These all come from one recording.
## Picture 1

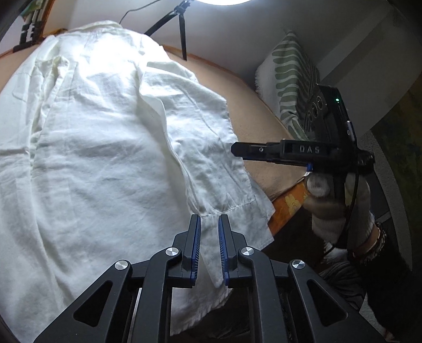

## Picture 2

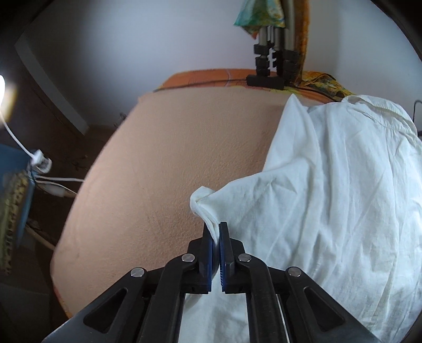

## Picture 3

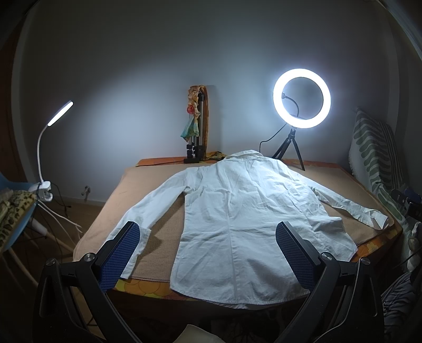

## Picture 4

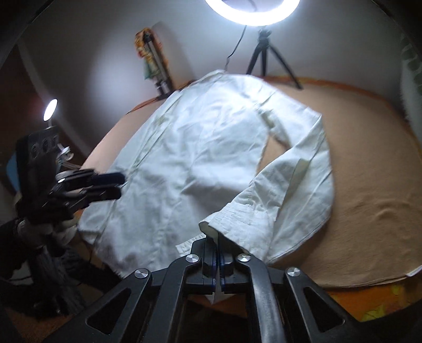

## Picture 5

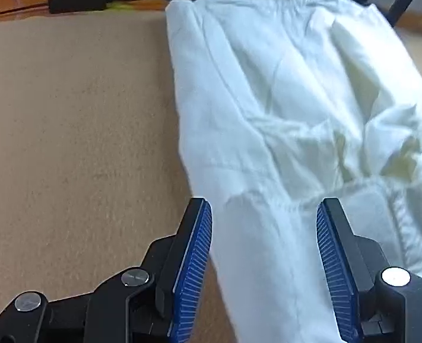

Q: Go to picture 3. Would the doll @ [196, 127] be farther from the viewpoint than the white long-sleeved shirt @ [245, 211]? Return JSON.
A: {"estimate": true}
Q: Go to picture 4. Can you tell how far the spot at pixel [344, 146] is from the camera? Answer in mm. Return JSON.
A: {"estimate_mm": 212}
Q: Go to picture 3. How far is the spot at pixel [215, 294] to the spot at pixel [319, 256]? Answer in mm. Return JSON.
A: {"estimate_mm": 244}
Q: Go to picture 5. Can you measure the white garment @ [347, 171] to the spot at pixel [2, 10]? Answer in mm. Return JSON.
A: {"estimate_mm": 408}
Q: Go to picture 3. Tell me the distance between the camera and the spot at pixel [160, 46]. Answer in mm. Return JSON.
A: {"estimate_mm": 533}
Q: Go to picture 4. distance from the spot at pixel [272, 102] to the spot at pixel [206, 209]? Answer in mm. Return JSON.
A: {"estimate_mm": 290}
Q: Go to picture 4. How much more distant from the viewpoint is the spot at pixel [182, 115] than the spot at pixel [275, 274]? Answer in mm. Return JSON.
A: {"estimate_mm": 324}
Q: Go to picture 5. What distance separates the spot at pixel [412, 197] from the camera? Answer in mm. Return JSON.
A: {"estimate_mm": 223}
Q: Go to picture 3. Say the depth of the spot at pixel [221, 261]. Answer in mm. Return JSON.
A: {"estimate_mm": 296}
